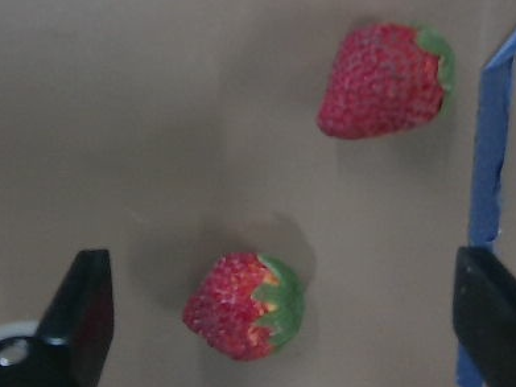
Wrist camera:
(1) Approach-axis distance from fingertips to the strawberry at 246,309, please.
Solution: 0.015 metres
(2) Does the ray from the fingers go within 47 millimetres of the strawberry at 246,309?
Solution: yes
